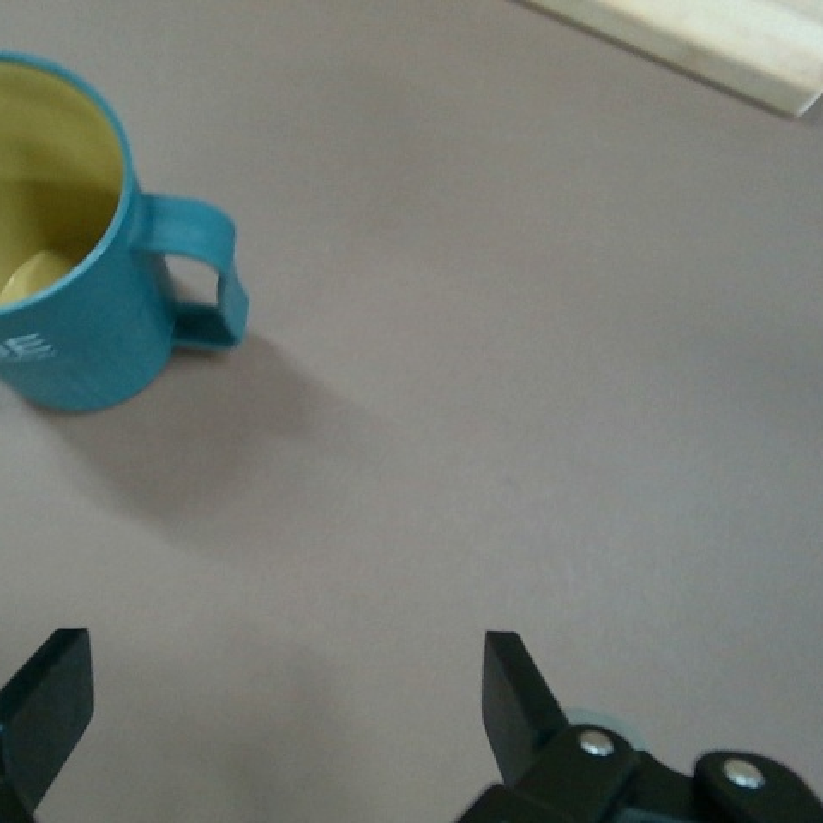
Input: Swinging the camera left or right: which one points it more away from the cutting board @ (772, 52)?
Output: Left
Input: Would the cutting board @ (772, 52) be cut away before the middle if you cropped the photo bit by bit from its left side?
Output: No
